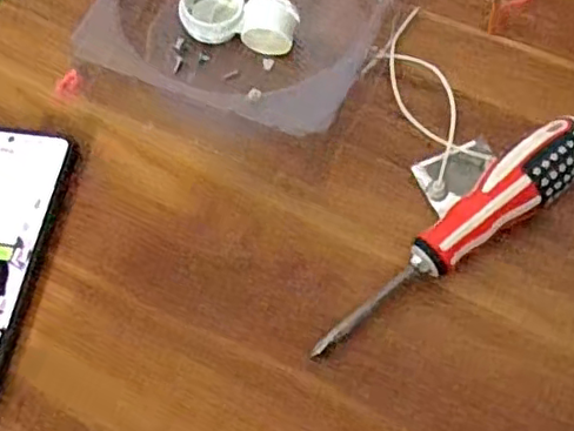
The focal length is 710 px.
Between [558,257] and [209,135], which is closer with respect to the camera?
[558,257]

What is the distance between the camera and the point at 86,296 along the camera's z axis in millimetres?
383

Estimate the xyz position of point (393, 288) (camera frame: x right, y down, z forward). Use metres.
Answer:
(0.055, 0.037, 0.365)

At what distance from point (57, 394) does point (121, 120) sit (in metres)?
0.165

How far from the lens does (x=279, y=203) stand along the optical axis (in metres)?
0.402

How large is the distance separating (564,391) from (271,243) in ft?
0.546

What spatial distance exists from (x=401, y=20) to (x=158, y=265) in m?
0.214

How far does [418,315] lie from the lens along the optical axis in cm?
36.0

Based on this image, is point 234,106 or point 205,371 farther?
point 234,106

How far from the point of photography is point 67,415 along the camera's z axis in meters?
0.356

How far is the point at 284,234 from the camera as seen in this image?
15.53 inches

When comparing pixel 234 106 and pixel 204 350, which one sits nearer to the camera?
pixel 204 350

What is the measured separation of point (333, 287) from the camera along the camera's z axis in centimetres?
38.1

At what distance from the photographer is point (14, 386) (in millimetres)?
361

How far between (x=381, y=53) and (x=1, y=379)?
28.0 centimetres

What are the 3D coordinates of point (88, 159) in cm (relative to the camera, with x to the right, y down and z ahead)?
(-11.8, -3.4, 42.2)

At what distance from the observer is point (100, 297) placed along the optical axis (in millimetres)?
382

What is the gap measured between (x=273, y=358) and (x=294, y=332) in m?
0.017

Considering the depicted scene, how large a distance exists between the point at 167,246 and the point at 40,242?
70 millimetres

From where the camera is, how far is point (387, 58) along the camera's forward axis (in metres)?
0.427

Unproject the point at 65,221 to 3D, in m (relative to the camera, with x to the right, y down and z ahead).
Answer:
(-0.126, 0.003, 0.403)
